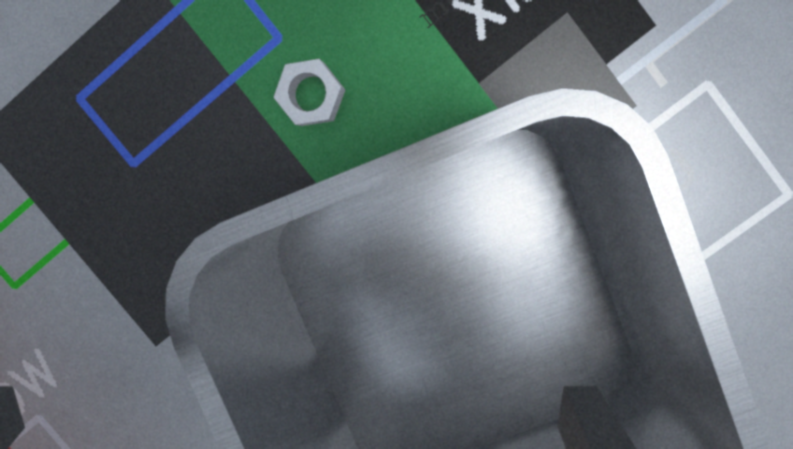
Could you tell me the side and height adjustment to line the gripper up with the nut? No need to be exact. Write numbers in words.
One centimetre left, then five centimetres up
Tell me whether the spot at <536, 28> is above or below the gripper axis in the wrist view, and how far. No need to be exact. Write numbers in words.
Seven centimetres up
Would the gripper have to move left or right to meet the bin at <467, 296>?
Right
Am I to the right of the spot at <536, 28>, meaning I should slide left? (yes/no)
No
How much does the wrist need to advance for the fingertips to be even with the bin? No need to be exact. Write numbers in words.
Eight centimetres
